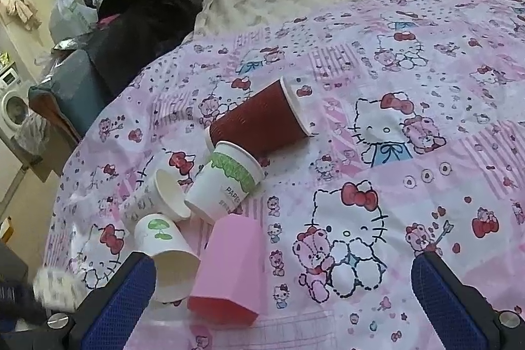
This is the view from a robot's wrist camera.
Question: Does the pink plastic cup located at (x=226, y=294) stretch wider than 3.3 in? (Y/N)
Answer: N

